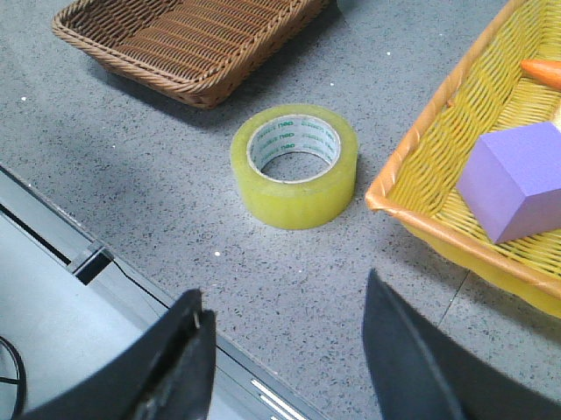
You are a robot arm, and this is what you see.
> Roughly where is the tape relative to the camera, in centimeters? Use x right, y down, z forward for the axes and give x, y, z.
(0.4, -6.5, 40.8)
